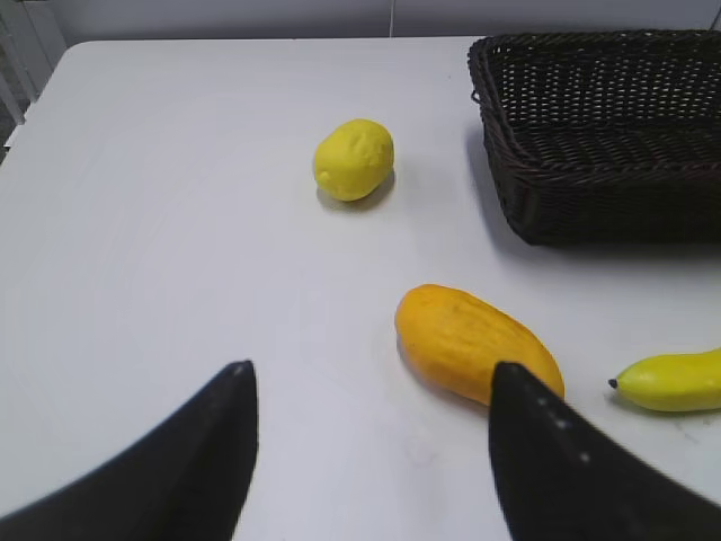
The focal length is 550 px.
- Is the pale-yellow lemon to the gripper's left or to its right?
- My answer: left.
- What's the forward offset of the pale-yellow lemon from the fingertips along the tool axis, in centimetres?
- 33.8 centimetres forward.
